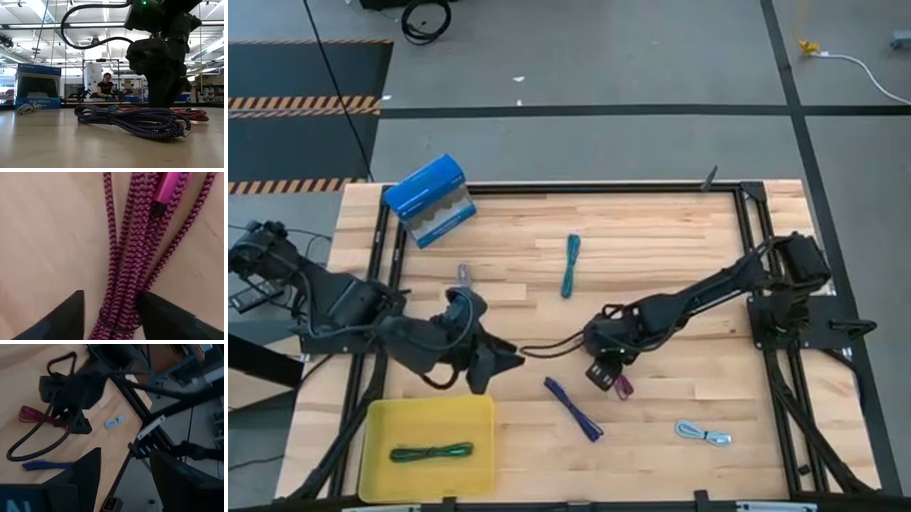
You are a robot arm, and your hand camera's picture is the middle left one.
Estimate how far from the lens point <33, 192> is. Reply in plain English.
About 10.2 centimetres from the camera.
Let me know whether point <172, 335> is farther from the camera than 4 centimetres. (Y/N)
Y
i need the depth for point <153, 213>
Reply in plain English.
Depth: 9.0 centimetres.
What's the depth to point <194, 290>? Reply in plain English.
The camera is 9.4 centimetres from point <194, 290>.
